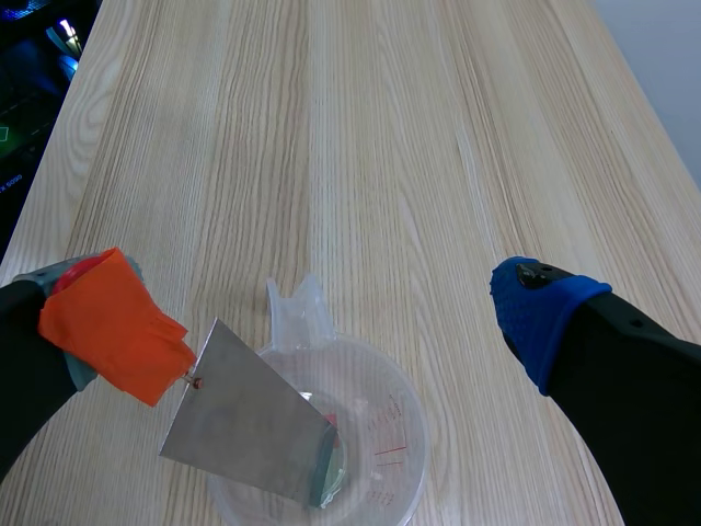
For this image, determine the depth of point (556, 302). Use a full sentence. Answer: Point (556, 302) appears at a camera distance of 8.9 cm.
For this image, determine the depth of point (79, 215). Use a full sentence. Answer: Point (79, 215) appears at a camera distance of 30.7 cm.
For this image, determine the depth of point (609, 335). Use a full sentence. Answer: Point (609, 335) appears at a camera distance of 7.7 cm.
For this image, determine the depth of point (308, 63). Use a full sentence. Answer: Point (308, 63) appears at a camera distance of 42.8 cm.
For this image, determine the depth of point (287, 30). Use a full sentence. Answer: Point (287, 30) appears at a camera distance of 44.8 cm.
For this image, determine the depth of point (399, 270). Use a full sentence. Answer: Point (399, 270) appears at a camera distance of 32.9 cm.
